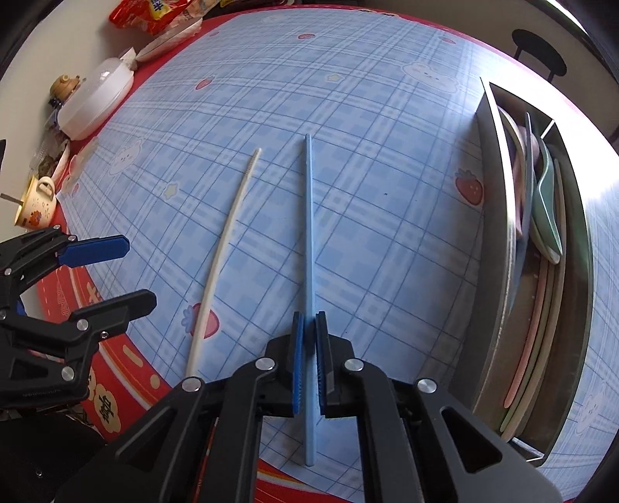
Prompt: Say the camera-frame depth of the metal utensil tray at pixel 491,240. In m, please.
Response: Somewhere near 0.110 m.

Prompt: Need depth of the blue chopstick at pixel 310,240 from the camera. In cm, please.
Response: I'd estimate 14.4 cm.

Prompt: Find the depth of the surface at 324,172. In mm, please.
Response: The camera is 158 mm from the surface at 324,172.

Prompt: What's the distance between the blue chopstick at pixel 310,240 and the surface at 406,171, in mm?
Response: That's roughly 84 mm.

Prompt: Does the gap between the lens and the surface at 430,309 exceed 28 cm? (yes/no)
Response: No.

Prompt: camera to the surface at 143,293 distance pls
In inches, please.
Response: 4.2 in.

